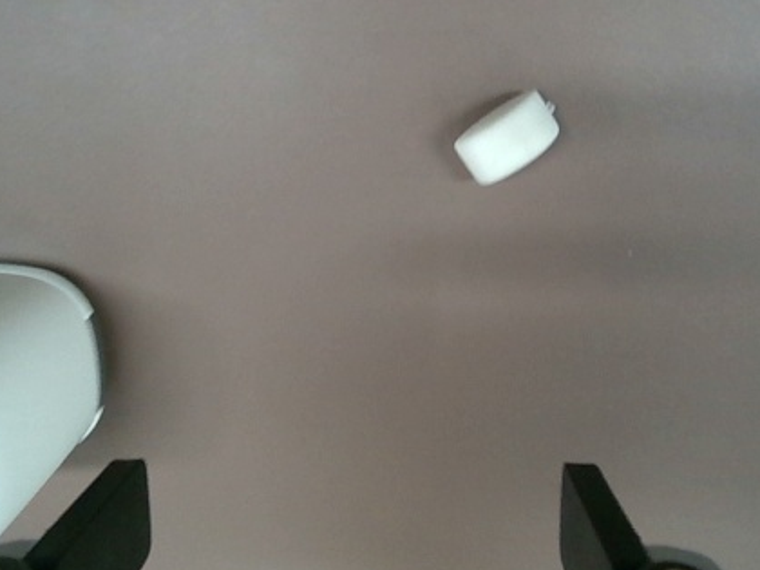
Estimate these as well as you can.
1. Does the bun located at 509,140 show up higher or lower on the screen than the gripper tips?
Higher
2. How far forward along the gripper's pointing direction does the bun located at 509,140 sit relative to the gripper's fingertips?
10.8 inches
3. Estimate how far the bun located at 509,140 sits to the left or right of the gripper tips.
Right: 3.1 inches
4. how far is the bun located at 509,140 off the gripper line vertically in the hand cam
Up: 3.9 inches
